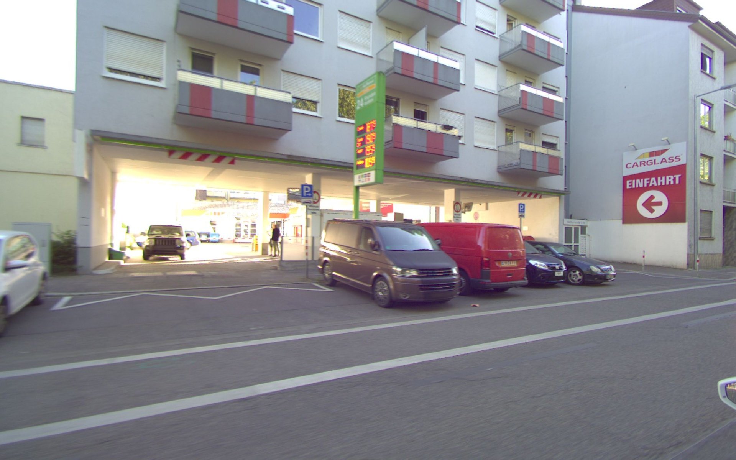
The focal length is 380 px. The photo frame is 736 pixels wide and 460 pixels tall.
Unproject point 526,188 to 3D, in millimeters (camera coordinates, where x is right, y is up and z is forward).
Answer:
(8551, 2357, 20714)

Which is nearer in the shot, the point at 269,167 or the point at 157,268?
the point at 157,268

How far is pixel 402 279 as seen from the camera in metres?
7.93

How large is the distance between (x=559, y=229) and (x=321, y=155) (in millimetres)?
15609

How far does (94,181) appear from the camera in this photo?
1170cm

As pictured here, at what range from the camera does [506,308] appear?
8.14m

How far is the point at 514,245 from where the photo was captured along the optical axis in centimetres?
1026

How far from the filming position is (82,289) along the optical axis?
8.81m

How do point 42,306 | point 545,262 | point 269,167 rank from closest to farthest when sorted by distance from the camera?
point 42,306
point 545,262
point 269,167

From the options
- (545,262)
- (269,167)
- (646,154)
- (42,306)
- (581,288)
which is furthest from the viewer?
(646,154)

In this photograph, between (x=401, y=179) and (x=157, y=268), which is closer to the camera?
(x=157, y=268)

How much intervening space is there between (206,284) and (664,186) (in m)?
22.7

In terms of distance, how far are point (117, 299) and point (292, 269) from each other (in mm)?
6029

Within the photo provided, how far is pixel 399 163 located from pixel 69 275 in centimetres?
1202

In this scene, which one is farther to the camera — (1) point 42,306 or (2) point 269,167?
(2) point 269,167

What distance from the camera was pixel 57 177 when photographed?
1787 centimetres

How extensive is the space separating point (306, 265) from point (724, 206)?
26.0 metres

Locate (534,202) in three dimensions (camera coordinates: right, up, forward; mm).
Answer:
(10241, 1849, 23631)

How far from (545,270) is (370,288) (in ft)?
20.8

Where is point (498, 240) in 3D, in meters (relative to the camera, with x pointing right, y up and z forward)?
(3.36, -0.20, 9.96)

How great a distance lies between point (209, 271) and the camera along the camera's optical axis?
12.1m

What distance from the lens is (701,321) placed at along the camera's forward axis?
6.78m

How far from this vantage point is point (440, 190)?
21963 millimetres
